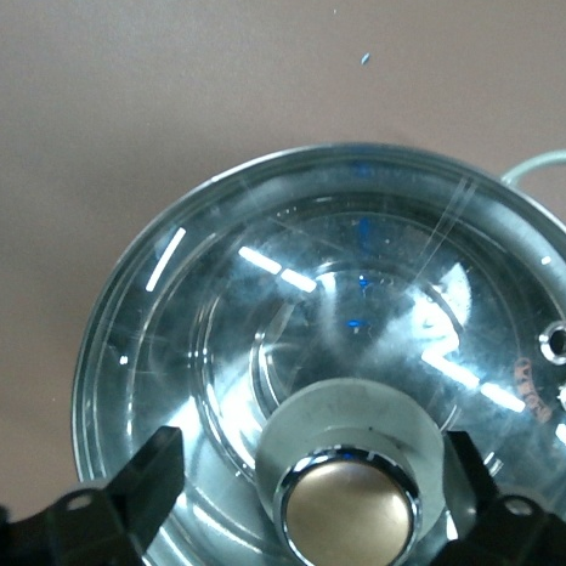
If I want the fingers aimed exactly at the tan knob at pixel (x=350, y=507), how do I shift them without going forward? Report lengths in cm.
1.2 cm to the right, 0.5 cm down
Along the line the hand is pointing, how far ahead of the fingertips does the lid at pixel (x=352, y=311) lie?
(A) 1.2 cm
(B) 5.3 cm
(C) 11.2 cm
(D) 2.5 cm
C
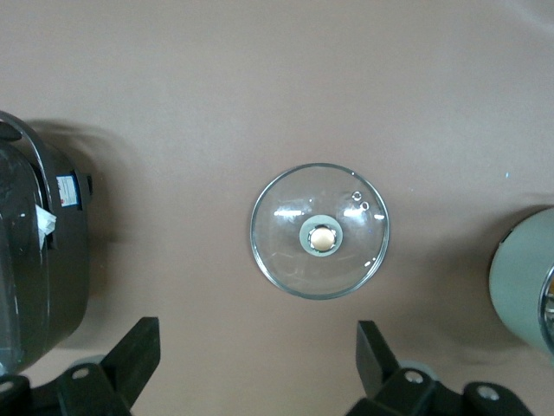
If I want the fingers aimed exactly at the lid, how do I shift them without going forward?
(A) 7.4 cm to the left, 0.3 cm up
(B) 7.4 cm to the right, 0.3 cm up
B
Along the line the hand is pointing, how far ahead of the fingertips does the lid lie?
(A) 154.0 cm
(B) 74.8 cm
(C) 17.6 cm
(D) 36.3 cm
D
